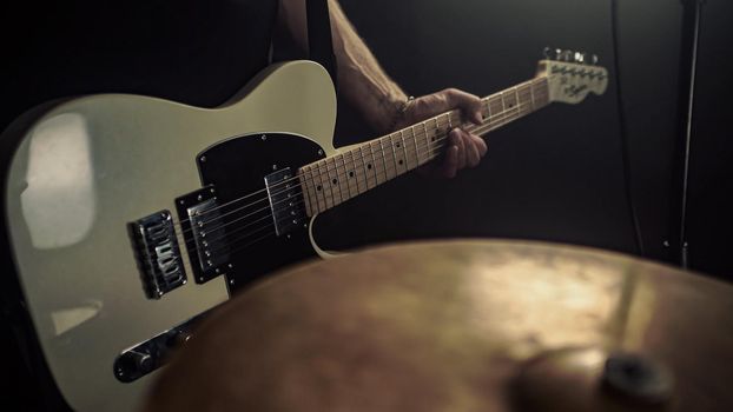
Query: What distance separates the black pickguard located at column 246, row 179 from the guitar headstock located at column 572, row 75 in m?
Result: 0.578 m.
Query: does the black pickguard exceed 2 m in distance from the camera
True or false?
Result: False.
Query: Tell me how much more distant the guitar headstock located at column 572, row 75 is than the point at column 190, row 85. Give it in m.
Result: 0.333 m.
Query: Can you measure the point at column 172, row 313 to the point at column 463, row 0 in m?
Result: 0.591 m.
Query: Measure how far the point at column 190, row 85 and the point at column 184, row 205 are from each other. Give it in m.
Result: 0.141 m.
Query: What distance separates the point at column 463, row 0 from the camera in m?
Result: 1.127 m.
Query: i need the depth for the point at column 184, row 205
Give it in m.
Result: 0.863 m.
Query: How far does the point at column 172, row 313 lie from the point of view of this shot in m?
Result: 0.862 m.
